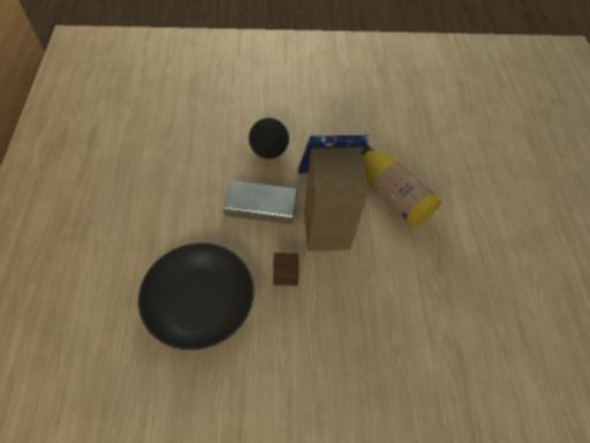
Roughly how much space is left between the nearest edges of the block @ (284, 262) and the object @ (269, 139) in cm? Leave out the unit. 17.8
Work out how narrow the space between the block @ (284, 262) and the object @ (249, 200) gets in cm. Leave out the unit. 6.6
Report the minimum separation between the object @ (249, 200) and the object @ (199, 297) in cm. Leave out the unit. 6.7
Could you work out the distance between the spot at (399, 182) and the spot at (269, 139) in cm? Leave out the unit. 21.2
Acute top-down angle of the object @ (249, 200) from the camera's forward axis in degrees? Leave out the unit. 87
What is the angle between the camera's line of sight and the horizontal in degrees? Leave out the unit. 58
